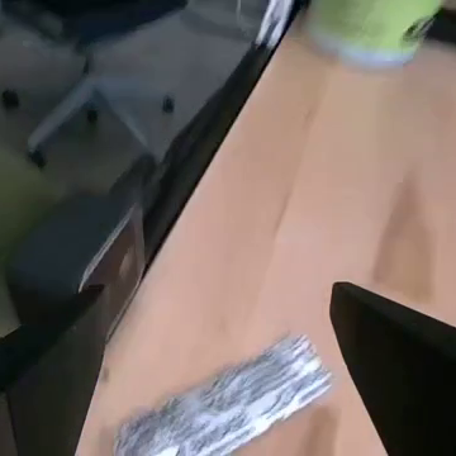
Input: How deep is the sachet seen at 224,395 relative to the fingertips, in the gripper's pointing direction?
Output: approximately 1.2 in
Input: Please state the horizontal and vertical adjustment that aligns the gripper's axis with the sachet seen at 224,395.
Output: 0.1 in to the right, 2.4 in down
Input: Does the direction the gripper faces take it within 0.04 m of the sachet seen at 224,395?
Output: nope
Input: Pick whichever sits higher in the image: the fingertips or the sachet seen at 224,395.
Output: the fingertips
